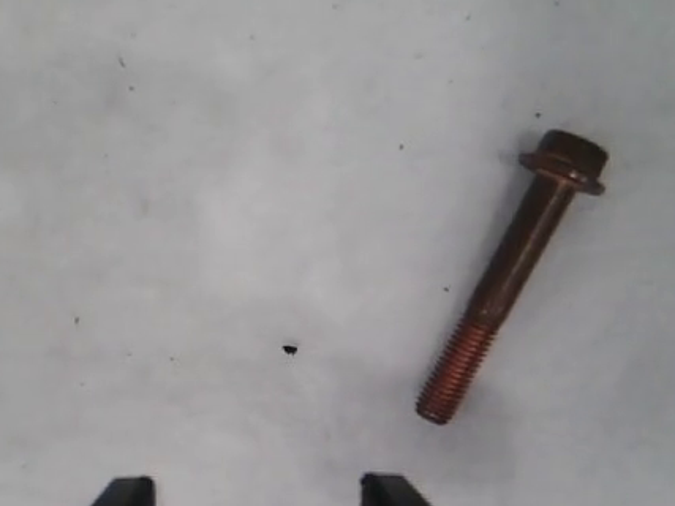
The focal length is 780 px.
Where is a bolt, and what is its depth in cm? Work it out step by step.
Position in the image: (511, 277)
Opposite edges: (430, 370), (584, 139)
Size in the image = √((584 - 430)² + (370 - 139)²) = 278 px
Actual size ≈ 6.6 cm
Depth = focal length · actual size / size in the image = 780 · 6.6 / 278 = 18.5 cm
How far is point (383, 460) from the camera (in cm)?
20.6
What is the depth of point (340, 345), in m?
0.207
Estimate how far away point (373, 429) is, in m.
0.206
